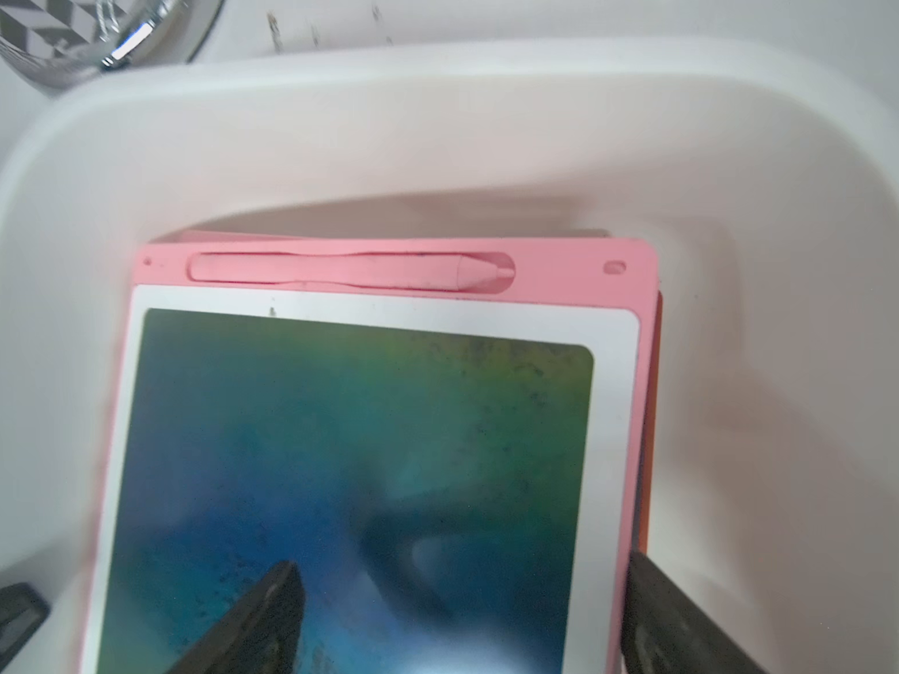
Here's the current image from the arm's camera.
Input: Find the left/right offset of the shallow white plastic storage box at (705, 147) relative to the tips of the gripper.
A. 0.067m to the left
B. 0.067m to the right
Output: B.
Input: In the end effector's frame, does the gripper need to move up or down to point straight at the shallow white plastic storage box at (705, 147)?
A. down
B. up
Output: B.
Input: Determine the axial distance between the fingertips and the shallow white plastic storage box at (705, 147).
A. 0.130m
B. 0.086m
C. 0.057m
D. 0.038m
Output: D.
